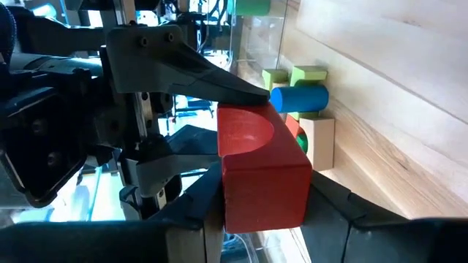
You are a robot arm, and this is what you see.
How wide do my fingers need to spread to hold the arch block at <255, 204>? Use millimetres. Return JSON.
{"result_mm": 29}
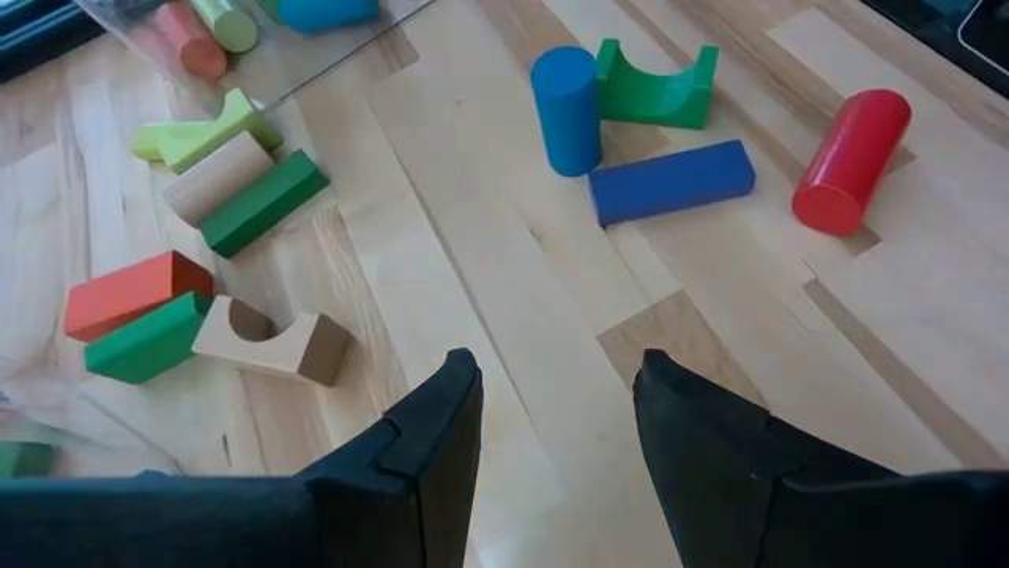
How wide do my fingers need to spread to hold the blue bar at <672, 182>? Use millimetres. Return JSON.
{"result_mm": 28}
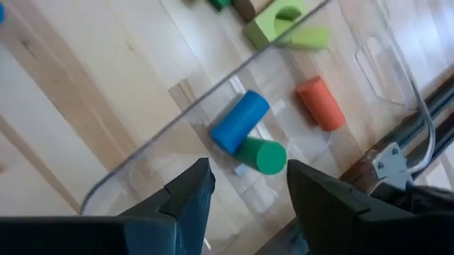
How wide do my fingers need to spread to hold the orange-red cylinder at <320, 104>? Use millimetres. Return JSON.
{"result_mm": 31}
